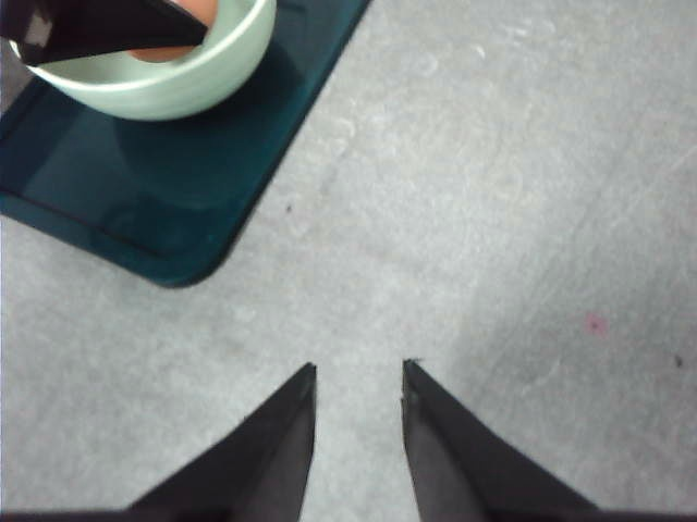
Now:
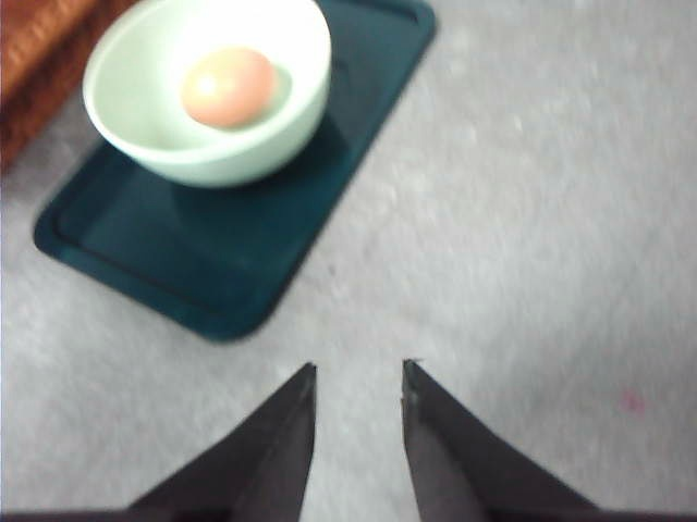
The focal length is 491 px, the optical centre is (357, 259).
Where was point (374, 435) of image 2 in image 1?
[336, 371]
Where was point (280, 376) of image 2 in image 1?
[238, 317]
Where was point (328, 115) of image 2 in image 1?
[280, 46]
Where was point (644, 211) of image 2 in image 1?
[607, 136]
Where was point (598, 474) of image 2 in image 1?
[561, 396]
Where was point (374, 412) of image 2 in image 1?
[336, 348]
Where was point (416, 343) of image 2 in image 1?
[378, 279]
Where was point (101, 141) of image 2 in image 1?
[37, 82]
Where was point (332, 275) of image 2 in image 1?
[289, 213]
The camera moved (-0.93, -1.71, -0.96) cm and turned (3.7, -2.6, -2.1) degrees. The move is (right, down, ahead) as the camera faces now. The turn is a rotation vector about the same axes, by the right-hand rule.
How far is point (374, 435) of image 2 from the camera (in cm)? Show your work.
In image 1: (336, 371)
Lens distortion: small
With the camera's turn undone = (336, 371) rotated by (-3.7, 2.6, 2.1) degrees = (353, 404)
Disparity in y = 404 − 435 = -31 px
Pixels from centre = 404 − 259 = 145 px
Depth = (focal length × move down − pixels from centre × move ahead) / disparity = (491 × (-1.71) − 145 × (-0.96)) / (-31) = (-839.61 − (-139.2)) / (-31) = -700.41 / (-31) = 22.6 cm
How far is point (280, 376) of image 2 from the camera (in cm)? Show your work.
In image 1: (238, 317)
Lens distortion: small
With the camera's turn undone = (238, 317) rotated by (-3.7, 2.6, 2.1) degrees = (258, 345)
Disparity in y = 345 − 376 = -31 px
Pixels from centre = 345 − 259 = 86 px
Depth = (focal length × move down − pixels from centre × move ahead) / disparity = (491 × (-1.71) − 86 × (-0.96)) / (-31) = (-839.61 − (-82.56)) / (-31) = -757.05 / (-31) = 24.4 cm
